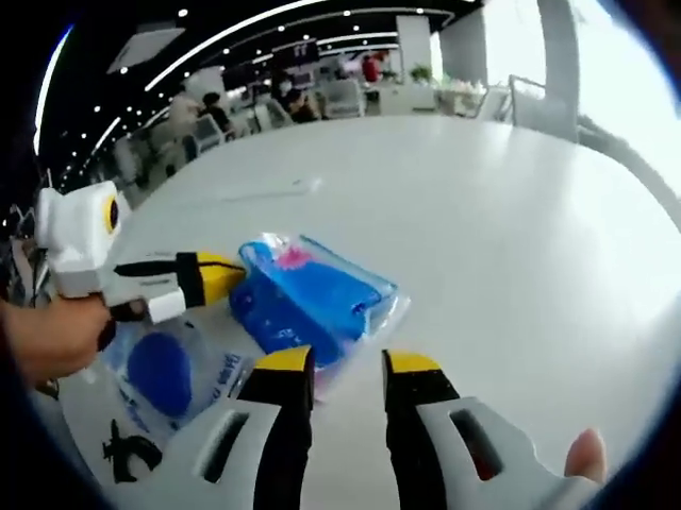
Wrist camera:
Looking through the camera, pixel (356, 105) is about 94 inches away.
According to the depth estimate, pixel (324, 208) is 12 inches from the camera.
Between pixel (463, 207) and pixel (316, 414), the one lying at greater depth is pixel (463, 207).
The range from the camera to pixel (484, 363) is 5 inches.
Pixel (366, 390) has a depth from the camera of 5 inches.
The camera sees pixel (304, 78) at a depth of 91 inches.
